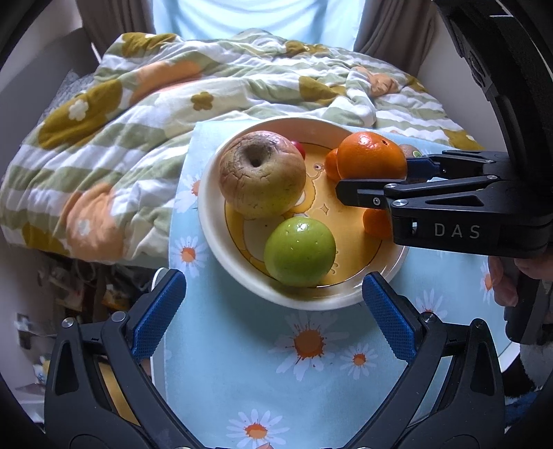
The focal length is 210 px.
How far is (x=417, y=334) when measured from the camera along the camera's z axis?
56 mm

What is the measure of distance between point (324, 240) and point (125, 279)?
2.290 feet

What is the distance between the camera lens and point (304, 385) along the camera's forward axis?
5.22 inches

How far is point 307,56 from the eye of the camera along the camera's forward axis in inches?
31.25

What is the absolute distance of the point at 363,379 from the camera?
135 millimetres

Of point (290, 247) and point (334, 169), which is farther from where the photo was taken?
point (334, 169)

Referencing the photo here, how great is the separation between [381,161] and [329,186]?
9.2 cm

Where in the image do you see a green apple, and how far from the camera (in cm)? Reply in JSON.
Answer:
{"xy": [298, 252], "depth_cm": 13.3}

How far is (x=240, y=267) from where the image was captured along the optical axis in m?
0.152

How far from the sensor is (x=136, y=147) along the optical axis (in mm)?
464

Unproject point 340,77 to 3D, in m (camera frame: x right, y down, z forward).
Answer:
(0.257, -0.529, 0.691)

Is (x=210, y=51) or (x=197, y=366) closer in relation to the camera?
(x=197, y=366)

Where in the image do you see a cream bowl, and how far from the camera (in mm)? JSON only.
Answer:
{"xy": [214, 221], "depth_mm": 169}

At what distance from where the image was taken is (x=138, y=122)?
45.8cm

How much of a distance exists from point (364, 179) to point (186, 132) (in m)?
0.529

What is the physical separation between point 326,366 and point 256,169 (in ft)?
0.568

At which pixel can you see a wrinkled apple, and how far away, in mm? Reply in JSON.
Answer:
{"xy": [261, 174], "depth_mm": 147}

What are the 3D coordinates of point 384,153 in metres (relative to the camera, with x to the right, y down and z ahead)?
(0.075, -0.040, 0.129)

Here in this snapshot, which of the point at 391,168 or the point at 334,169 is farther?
the point at 334,169

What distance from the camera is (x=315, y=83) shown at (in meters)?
0.582
